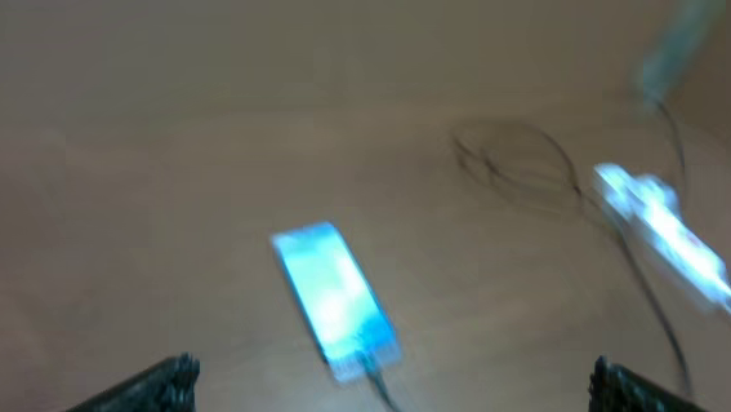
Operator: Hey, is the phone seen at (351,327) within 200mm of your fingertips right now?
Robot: no
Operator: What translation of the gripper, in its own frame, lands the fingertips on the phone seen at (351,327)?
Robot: left by 45mm / down by 193mm / forward by 260mm
